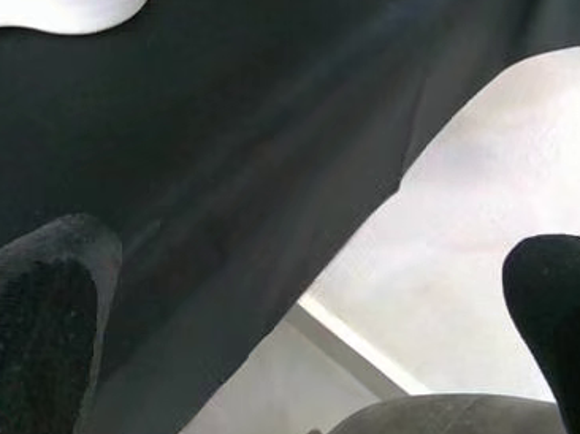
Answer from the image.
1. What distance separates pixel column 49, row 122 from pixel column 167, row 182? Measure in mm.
Around 45 millimeters, point to point.
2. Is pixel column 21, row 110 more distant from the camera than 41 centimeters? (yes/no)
no
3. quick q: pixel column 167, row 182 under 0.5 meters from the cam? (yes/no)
yes
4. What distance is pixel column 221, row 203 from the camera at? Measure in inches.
Looks like 8.7 inches.
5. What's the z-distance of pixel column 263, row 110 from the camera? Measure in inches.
It's roughly 9.2 inches from the lens.
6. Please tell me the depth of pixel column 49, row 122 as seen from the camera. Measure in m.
Roughly 0.211 meters.
